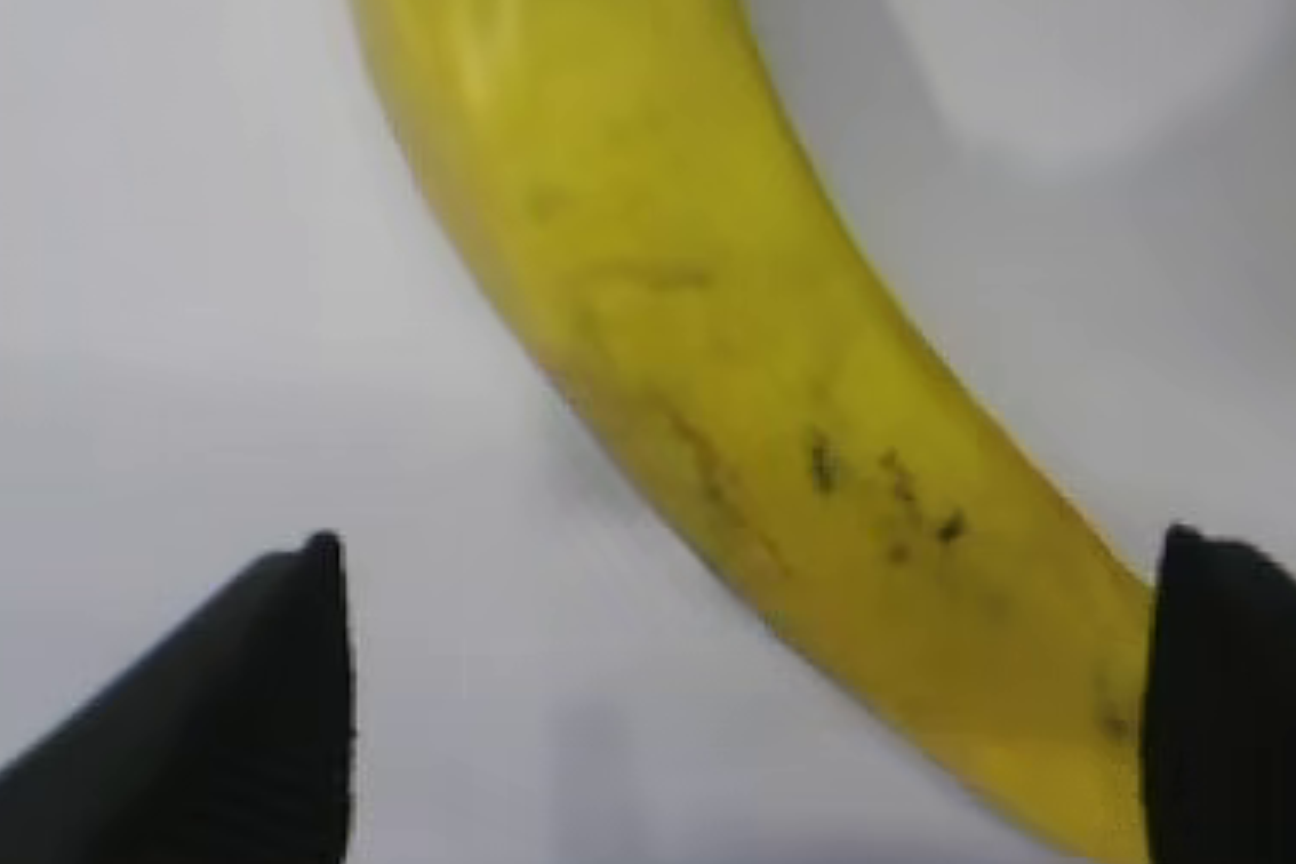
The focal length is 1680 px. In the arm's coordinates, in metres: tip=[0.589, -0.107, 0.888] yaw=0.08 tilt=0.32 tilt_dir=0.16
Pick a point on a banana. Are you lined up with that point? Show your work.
Banana: pixel (660, 228)
Where the gripper would land: (602, 412)
Error right in the picture ~ 0.006 m
Error up in the picture ~ 0.018 m
Picture right, in the arm's axes = (cos(yaw), sin(yaw)) = (cos(0.08), sin(0.08)) = (0.997, 0.080)
Picture up, in the arm's axes = (-sin(yaw), cos(yaw)) = (-0.080, 0.997)
Move = error right * picture right + error up * picture up = 0.006 * (0.997, 0.080) + 0.018 * (-0.080, 0.997) = (0.005, 0.018) m
New position = tip + move = (0.589, -0.107) + (0.005, 0.018) = (0.594, -0.089) m
Distance to move = sqrt(0.005**2 + 0.018**2) = 0.019 m
Lined up (within 0.02 m)? 0.019 < 0.02, so yes
